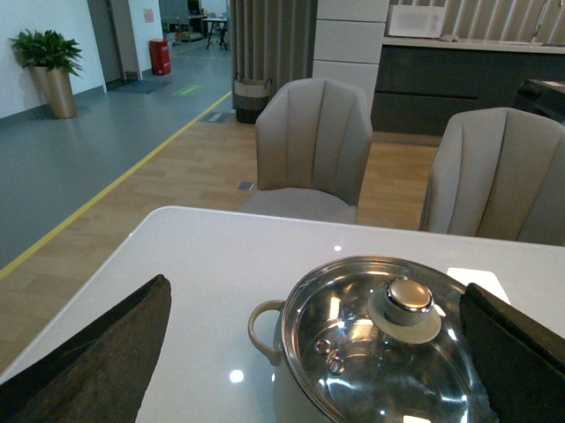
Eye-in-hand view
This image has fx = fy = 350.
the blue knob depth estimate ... Not in the image.
camera depth of the knob ... 0.320 m.
